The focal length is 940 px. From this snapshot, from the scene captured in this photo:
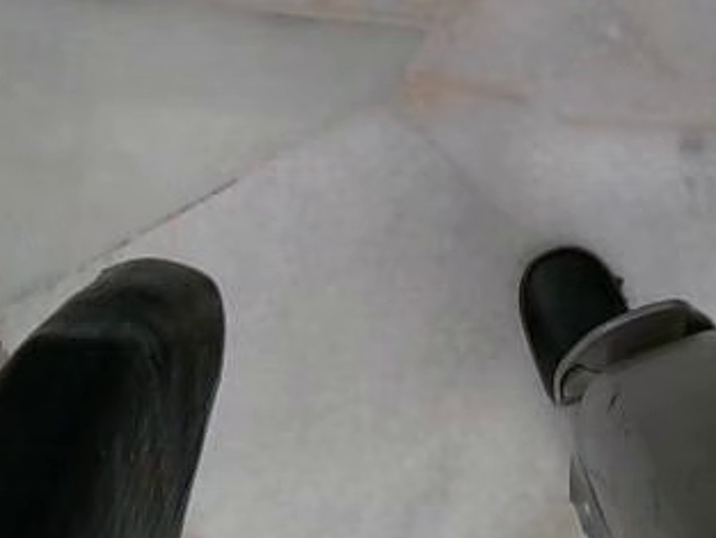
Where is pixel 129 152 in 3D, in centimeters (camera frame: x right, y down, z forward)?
(-15.3, -7.9, 64.0)

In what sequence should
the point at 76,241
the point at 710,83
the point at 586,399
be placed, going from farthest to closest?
the point at 76,241 → the point at 710,83 → the point at 586,399

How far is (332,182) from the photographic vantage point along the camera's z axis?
62.6cm

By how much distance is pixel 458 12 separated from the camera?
1.984 feet

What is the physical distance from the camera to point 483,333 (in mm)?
623

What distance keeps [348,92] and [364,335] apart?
0.534ft

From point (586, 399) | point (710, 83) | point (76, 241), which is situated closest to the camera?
point (586, 399)

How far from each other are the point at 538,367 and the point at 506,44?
0.696 feet

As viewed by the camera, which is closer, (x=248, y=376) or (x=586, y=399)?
(x=586, y=399)

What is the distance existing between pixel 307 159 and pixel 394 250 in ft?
0.277

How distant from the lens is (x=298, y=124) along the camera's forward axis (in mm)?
625

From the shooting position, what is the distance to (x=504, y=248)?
0.617 meters

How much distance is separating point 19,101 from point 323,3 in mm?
217

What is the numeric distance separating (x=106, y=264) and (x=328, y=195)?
0.525ft

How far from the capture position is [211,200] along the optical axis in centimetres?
63.7

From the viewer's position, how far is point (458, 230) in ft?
2.031

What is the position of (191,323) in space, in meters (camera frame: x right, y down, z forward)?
(-0.016, 0.005, 0.093)

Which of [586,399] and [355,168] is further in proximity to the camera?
[355,168]

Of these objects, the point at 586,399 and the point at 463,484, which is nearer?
the point at 586,399

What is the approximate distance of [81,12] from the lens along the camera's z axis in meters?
0.634

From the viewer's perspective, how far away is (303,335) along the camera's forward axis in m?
0.638

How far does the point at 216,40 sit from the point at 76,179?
135 mm

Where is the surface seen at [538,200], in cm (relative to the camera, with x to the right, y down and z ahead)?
(12.1, -4.5, 61.1)
